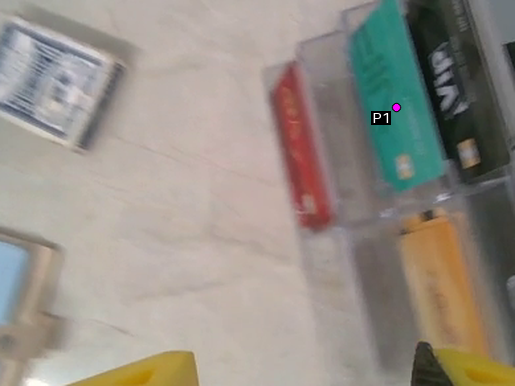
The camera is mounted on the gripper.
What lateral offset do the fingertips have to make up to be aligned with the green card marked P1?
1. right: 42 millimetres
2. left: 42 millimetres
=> 1
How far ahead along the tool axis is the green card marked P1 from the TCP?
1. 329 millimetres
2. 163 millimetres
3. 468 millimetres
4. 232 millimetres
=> 2
